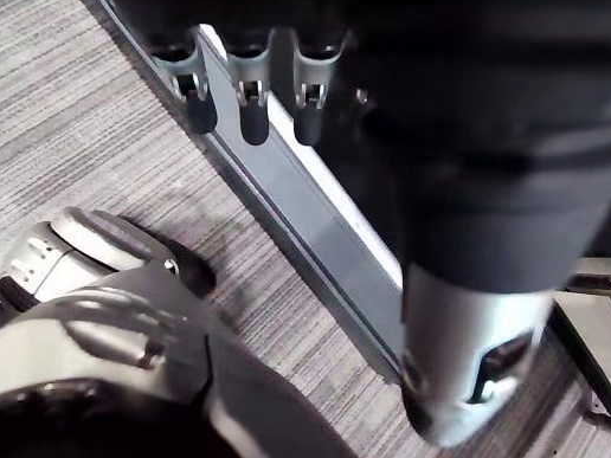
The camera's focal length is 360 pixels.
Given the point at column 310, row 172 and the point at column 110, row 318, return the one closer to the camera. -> the point at column 110, row 318
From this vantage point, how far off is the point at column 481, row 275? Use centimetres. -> about 7.3cm
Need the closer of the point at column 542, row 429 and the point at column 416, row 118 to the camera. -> the point at column 416, row 118
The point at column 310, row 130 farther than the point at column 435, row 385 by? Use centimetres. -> about 9.5cm
